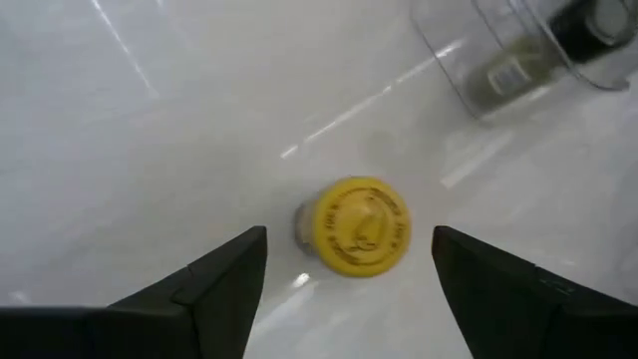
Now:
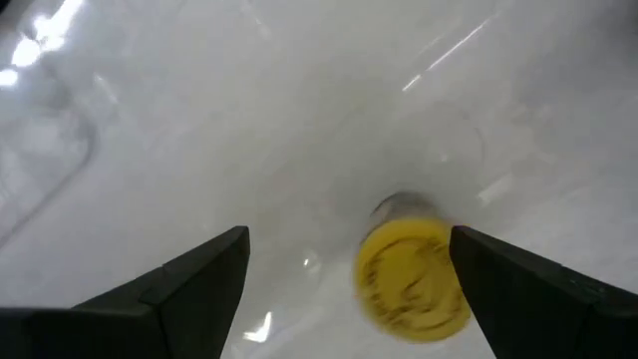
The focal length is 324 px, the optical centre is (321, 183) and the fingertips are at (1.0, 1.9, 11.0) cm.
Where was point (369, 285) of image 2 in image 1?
[327, 229]
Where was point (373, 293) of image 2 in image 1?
[330, 235]
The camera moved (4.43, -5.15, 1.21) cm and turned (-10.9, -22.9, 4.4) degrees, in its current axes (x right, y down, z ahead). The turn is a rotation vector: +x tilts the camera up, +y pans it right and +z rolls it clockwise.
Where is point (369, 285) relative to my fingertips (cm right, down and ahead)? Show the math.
Same point in image 1: (327, 229)
Lens distortion: small
Corrected for the turn = (327, 229) rotated by (10.9, 22.9, -4.4) degrees = (466, 162)
Disparity in y = 162 − 285 = -123 px
Pixels from centre = 162 − 183 = -21 px
Depth = (focal length × move down − pixels from centre × move ahead) ÷ disparity = (324 × (-5.15) − (-21) × 1.21) ÷ (-123) = (-1668.6 − (-25.41)) ÷ (-123) = -1643.19 ÷ (-123) = 13.4 cm
Right of the camera = (x − centre x) × depth ÷ focal length = (369 − 321) × 13.4 ÷ 324 = 2.0 cm
Down from the camera = (y − centre y) × depth ÷ focal length = (285 − 183) × 13.4 ÷ 324 = 4.2 cm
Offset = (right, down, depth) − fingertips = (2.0, 4.2, 13.4) − (1.0, 1.9, 11.0) = (1.0, 2.3, 2.4) cm
Between the fingers? no
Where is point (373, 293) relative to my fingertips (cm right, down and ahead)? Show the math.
Same point in image 1: (330, 235)
Lens distortion: small
Corrected for the turn = (330, 235) rotated by (10.9, 22.9, -4.4) degrees = (470, 168)
Disparity in y = 168 − 293 = -125 px
Pixels from centre = 168 − 183 = -15 px
Depth = (focal length × move down − pixels from centre × move ahead) ÷ disparity = (324 × (-5.15) − (-15) × 1.21) ÷ (-125) = (-1668.6 − (-18.15)) ÷ (-125) = -1650.45 ÷ (-125) = 13.2 cm
Right of the camera = (x − centre x) × depth ÷ focal length = (373 − 321) × 13.2 ÷ 324 = 2.1 cm
Down from the camera = (y − centre y) × depth ÷ focal length = (293 − 183) × 13.2 ÷ 324 = 4.5 cm
Offset = (right, down, depth) − fingertips = (2.1, 4.5, 13.2) − (1.0, 1.9, 11.0) = (1.1, 2.6, 2.2) cm
Between the fingers? no
